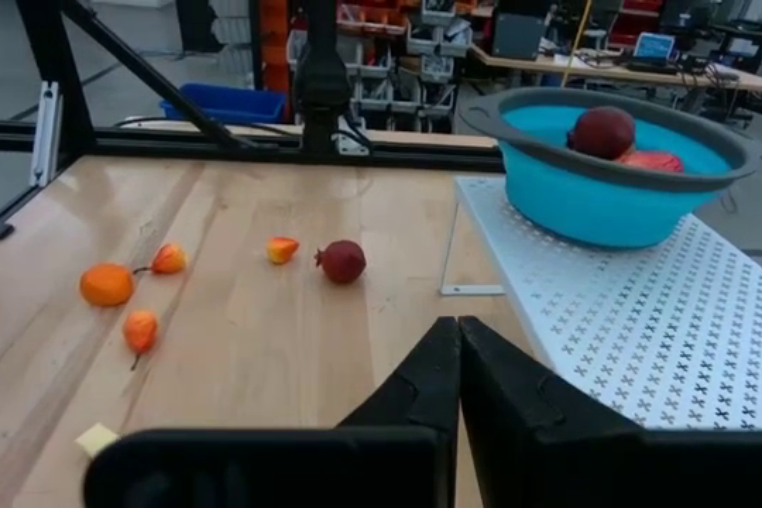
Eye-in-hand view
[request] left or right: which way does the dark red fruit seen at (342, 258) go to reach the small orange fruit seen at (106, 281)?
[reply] left
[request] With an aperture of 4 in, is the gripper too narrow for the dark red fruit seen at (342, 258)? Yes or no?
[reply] no
